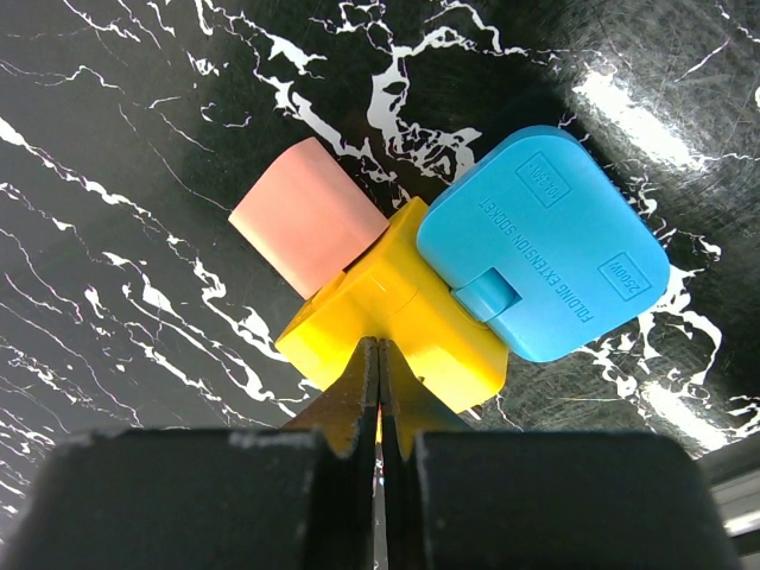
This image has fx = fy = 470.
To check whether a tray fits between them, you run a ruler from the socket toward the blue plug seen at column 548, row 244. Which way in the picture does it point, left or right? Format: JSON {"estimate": "right"}
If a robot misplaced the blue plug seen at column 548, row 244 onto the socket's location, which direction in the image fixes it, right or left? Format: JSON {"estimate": "right"}
